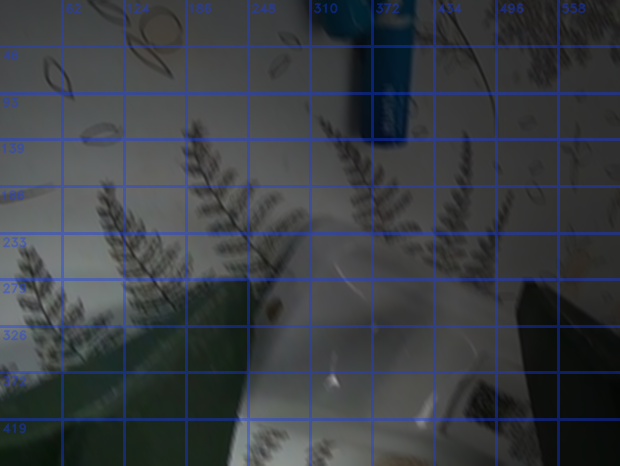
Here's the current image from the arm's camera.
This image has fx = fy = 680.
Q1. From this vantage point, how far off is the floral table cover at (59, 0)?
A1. Depth: 0.114 metres.

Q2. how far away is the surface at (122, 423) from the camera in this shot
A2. About 0.083 metres from the camera.

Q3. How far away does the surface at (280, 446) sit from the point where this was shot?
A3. Its depth is about 0.180 metres.

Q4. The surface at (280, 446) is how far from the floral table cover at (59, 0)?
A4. Looks like 0.119 metres.

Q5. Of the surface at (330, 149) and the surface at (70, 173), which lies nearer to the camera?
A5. The surface at (70, 173) is the nearer one.

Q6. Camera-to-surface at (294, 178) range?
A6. Roughly 0.150 metres.

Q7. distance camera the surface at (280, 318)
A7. About 0.149 metres from the camera.

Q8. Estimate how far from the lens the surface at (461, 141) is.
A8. The depth is 0.170 metres.

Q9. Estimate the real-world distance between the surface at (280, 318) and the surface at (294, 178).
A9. About 0.031 metres.

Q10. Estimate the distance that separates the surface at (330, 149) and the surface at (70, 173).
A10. About 0.054 metres.

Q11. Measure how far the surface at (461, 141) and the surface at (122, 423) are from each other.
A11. That's roughly 0.115 metres.

